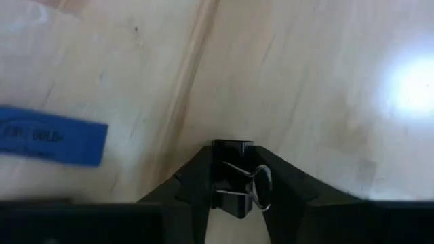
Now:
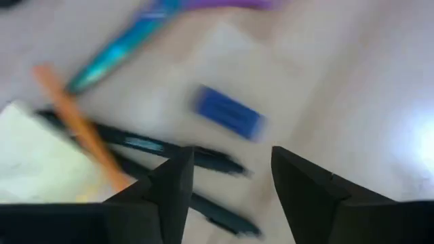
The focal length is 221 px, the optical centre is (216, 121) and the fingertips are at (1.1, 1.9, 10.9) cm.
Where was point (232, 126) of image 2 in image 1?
[38, 153]
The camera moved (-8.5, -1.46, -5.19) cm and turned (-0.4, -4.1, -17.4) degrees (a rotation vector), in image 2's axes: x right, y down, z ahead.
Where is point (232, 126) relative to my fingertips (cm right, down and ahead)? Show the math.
Same point in image 1: (38, 153)
Lens distortion: small
Without the rotation = (38, 153) rotated by (0.4, 4.1, 17.4) degrees = (61, 100)
Shift in x = 61 - 232 = -171 px
Pixels from centre = 61 - 216 = -155 px
Depth = (focal length * move right - pixels from centre * move ahead) / shift = (221 * (-8.5) - (-155) * (-5.19)) / (-171) = (-1878.5 - 804.45) / (-171) = -2682.95 / (-171) = 15.7 cm
Right of the camera = (x - centre x) * depth / focal length = (232 - 216) * 15.7 / 221 = 1.1 cm
Down from the camera = (y - centre y) * depth / focal length = (126 - 121) * 15.7 / 221 = 0.4 cm
From the fingertips = (right, down, depth) - fingertips = (1.1, 0.4, 15.7) - (1.1, 1.9, 10.9) = (0.0, -1.5, 4.8) cm
Between the fingers? no
